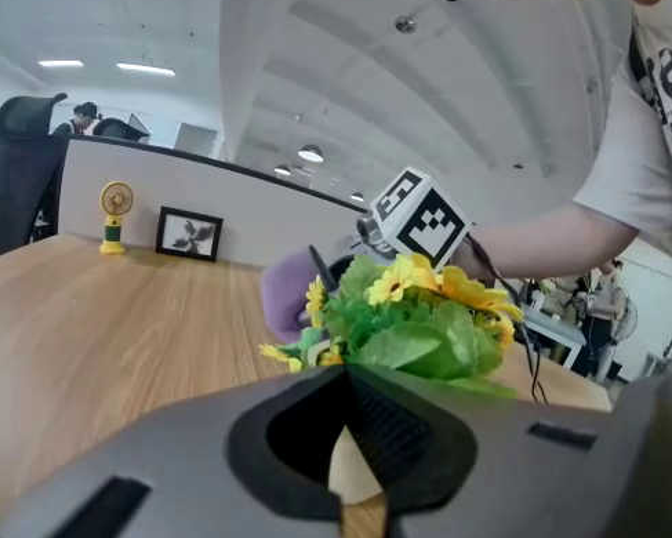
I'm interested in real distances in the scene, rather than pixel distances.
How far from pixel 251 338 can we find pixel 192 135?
514.2cm

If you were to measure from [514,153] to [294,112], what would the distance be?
15.831 feet

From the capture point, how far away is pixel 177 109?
9.865 feet

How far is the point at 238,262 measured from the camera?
1.770 ft

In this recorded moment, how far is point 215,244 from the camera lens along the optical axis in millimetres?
477

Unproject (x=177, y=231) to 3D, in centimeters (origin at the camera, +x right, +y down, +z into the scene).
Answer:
(-38.0, -8.9, 42.5)

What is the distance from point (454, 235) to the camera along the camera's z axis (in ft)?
0.544

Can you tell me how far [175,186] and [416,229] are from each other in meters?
0.545

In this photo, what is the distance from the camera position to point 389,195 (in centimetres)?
19.7

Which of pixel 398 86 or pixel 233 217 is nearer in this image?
pixel 233 217

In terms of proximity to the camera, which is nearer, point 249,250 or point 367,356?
point 367,356

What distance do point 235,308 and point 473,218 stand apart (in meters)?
6.143

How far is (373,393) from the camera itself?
83 millimetres

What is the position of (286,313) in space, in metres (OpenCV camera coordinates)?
(-0.052, 0.047, 0.214)

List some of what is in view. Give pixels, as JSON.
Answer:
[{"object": "plant", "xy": [431, 320]}]

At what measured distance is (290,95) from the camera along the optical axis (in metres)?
3.434

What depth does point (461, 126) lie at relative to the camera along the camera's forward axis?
3.116 meters

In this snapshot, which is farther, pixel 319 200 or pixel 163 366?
pixel 319 200
